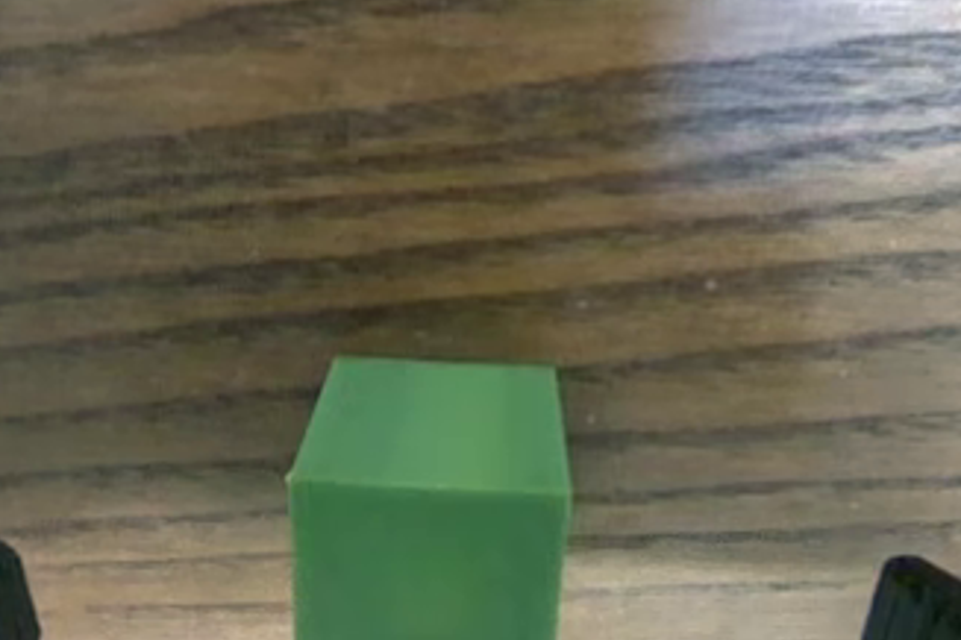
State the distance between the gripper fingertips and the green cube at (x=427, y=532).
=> 1.5 cm
